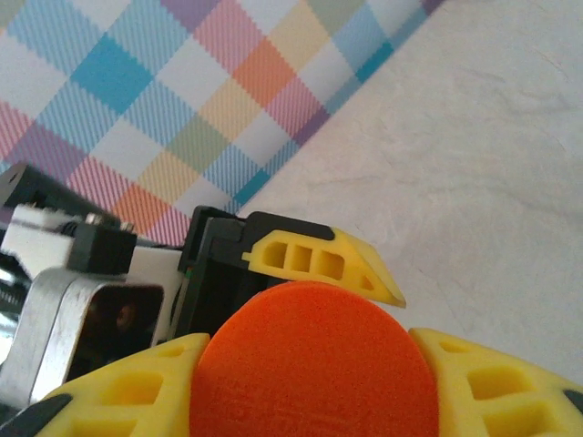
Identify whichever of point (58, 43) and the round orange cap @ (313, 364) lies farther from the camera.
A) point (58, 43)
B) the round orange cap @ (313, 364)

A

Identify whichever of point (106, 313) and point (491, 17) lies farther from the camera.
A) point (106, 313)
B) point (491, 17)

B

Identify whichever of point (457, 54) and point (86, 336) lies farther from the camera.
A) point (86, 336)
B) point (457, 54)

B

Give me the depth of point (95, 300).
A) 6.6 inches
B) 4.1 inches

B

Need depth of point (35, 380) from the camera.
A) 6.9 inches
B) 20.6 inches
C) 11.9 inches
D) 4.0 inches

D

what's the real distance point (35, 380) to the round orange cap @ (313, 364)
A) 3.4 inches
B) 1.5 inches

A

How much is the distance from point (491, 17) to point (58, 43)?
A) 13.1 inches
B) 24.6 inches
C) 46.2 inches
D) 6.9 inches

B

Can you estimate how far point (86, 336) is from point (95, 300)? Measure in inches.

0.4 inches.

